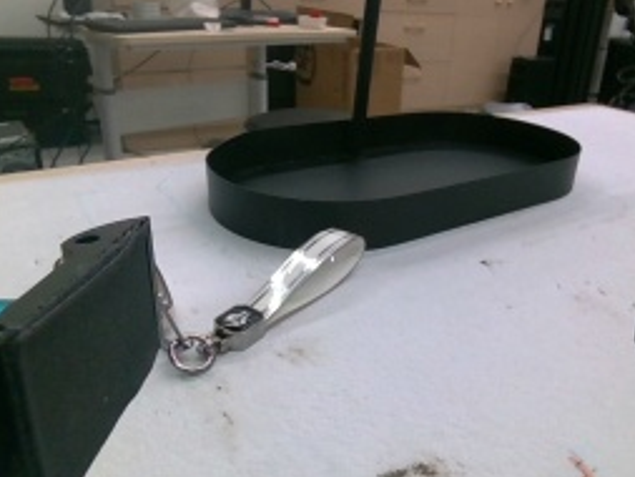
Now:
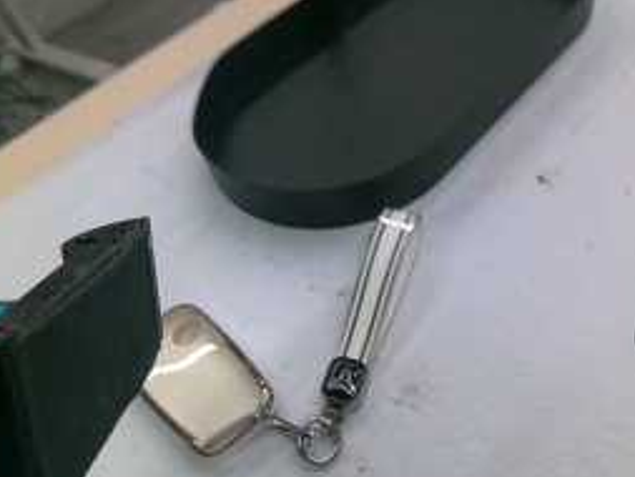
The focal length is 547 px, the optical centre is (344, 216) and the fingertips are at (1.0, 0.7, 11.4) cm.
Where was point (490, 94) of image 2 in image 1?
[456, 190]
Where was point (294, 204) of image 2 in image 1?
[262, 211]
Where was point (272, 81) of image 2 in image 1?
[289, 169]
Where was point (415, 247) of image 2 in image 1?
[350, 268]
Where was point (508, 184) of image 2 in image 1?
[453, 258]
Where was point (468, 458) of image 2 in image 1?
[324, 406]
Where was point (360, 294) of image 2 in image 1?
[282, 268]
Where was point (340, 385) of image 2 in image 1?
[232, 319]
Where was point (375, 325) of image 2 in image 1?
[286, 295]
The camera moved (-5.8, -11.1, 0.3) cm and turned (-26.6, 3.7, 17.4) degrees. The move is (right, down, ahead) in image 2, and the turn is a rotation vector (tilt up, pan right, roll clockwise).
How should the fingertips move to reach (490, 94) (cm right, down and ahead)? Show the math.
Same point in image 1: (456, 190)
Lens distortion: small
Corrected for the turn = (456, 190) rotated by (26.6, -3.7, -17.4) degrees = (377, -119)
Shift in y = -119 - 94 = -213 px
Pixels from centre = -119 - 216 = -335 px
Depth = (focal length * move down - pixels from centre * move ahead) / shift = (547 * (-11.1) - (-335) * 0.3) / (-213) = (-6071.7 - (-100.5)) / (-213) = -5971.2 / (-213) = 28.0 cm
Right of the camera = (x - centre x) * depth / focal length = (490 - 344) * 28.0 / 547 = 7.5 cm
Down from the camera = (y - centre y) * depth / focal length = (94 - 216) * 28.0 / 547 = -6.2 cm
From the fingertips = (right, down, depth) - fingertips = (7.5, -6.2, 28.0) - (1.0, 0.7, 11.4) = (6.5, -6.9, 16.6) cm
Between the fingers? no
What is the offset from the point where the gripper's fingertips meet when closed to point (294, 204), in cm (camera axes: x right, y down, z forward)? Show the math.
Same point in image 1: (262, 211)
Lens distortion: small
Corrected for the turn = (262, 211) rotated by (26.6, -3.7, -17.4) degrees = (175, -26)
Shift in y = -26 - 204 = -230 px
Pixels from centre = -26 - 216 = -242 px
Depth = (focal length * move down - pixels from centre * move ahead) / shift = (547 * (-11.1) - (-242) * 0.3) / (-230) = (-6071.7 - (-72.6)) / (-230) = -5999.1 / (-230) = 26.1 cm
Right of the camera = (x - centre x) * depth / focal length = (294 - 344) * 26.1 / 547 = -2.4 cm
Down from the camera = (y - centre y) * depth / focal length = (204 - 216) * 26.1 / 547 = -0.6 cm
From the fingertips = (right, down, depth) - fingertips = (-2.4, -0.6, 26.1) - (1.0, 0.7, 11.4) = (-3.4, -1.3, 14.7) cm
Between the fingers? no
